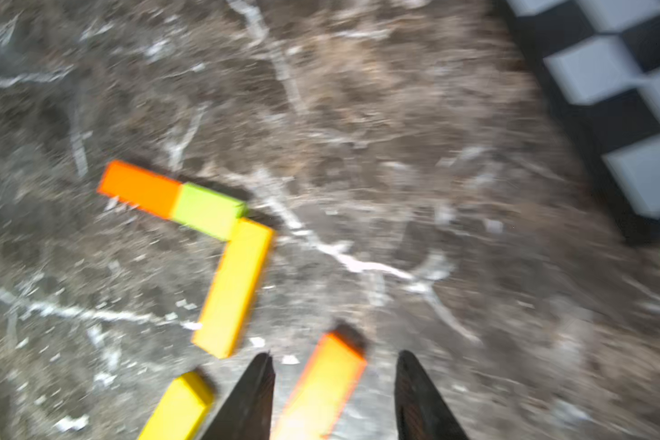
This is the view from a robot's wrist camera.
What translation, sideways and vertical only, points the jaws at the orange block at (334, 368)?
Answer:
Right 0.2 centimetres, down 9.3 centimetres.
Would you need to slide right to line up with the bright yellow bar at (229, 299)?
Answer:
Nope.
State whether the short pale yellow-green block at (208, 210) appears left or right of the gripper.
Answer:
Left.
How much does the wrist need to advance for the fingertips to be even with the orange block at (334, 368)?
Answer:
Around 6.4 centimetres.
how far ahead of the gripper tips is the short pale yellow-green block at (208, 210) along its axis
Answer:
Around 14.8 centimetres.
